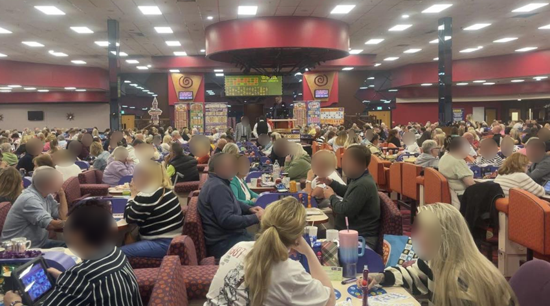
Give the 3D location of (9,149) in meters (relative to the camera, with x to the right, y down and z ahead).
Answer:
(-4.85, -0.06, 8.66)

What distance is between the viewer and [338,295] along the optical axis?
2.18m

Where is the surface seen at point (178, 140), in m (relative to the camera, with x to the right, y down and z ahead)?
(-2.49, -0.33, 12.22)

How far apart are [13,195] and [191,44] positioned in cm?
1259

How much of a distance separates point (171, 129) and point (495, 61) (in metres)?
13.0

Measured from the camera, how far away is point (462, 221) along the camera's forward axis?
1808 mm

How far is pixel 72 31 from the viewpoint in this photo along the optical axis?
12875mm

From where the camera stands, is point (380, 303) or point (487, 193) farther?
point (487, 193)

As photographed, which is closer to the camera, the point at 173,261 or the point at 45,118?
the point at 173,261

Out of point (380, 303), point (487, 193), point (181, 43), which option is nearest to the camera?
point (380, 303)

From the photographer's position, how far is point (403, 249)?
103 inches

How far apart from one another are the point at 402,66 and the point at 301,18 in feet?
39.8

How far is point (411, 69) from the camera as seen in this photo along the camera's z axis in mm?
21500

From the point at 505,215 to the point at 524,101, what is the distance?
76.6ft

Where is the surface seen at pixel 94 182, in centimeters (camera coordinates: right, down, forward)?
(-258, 42, 676)

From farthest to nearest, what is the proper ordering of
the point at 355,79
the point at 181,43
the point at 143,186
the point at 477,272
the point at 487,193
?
the point at 355,79
the point at 181,43
the point at 487,193
the point at 143,186
the point at 477,272

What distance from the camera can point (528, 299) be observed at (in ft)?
6.35

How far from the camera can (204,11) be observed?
10.9 m

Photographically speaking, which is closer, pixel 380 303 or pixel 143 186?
pixel 380 303

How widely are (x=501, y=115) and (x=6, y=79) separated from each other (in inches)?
934

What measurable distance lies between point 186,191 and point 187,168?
36 centimetres

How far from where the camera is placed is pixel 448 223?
178cm

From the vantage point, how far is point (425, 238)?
1.83m
